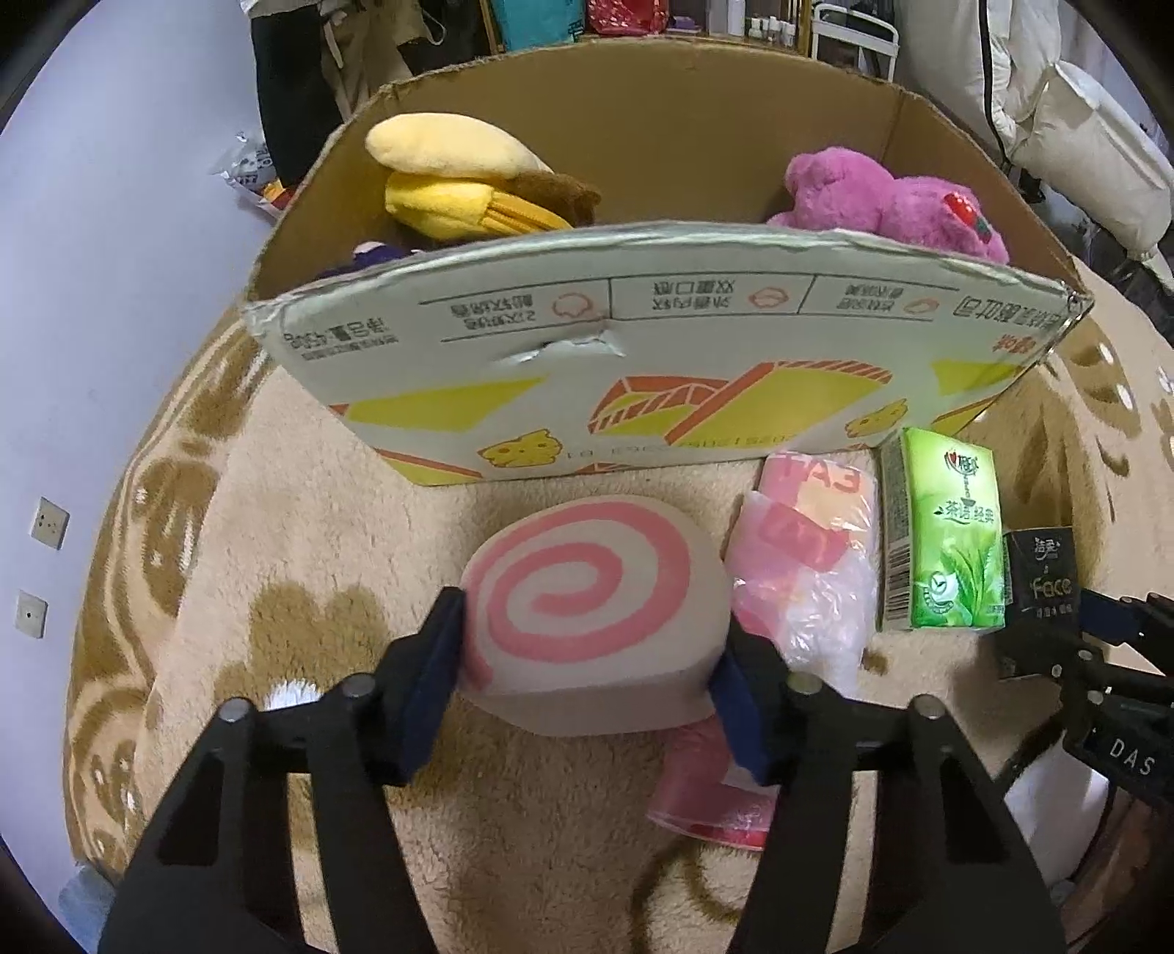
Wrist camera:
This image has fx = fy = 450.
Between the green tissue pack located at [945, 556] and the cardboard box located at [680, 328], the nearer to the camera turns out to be the cardboard box.
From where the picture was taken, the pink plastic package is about 5 inches away.
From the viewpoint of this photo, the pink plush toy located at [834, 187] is 5 inches away.
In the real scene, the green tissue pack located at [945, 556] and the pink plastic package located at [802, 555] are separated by 2 inches, point to point.
